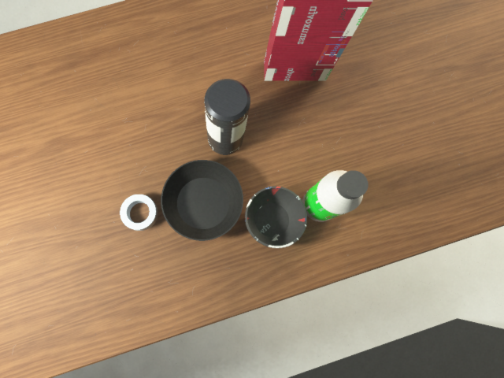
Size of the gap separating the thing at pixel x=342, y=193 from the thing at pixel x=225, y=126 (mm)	116 millimeters
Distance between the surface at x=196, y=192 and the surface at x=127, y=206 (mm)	98 millimeters
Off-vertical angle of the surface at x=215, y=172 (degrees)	32°
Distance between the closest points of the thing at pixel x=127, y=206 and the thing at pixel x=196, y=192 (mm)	14 millimeters
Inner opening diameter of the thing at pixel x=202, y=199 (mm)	109 millimeters
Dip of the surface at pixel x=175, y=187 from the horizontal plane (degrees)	57°
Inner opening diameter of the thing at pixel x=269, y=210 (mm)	77 millimeters
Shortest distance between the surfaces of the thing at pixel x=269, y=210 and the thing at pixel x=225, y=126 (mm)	72 millimeters
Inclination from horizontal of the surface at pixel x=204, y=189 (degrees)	0°
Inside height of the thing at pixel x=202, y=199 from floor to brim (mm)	31 millimeters
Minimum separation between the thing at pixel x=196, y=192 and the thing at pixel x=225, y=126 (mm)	21 millimeters
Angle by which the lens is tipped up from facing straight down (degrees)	13°
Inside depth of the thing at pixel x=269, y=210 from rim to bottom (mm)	38 millimeters
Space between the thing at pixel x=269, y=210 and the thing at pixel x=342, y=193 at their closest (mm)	8 millimeters
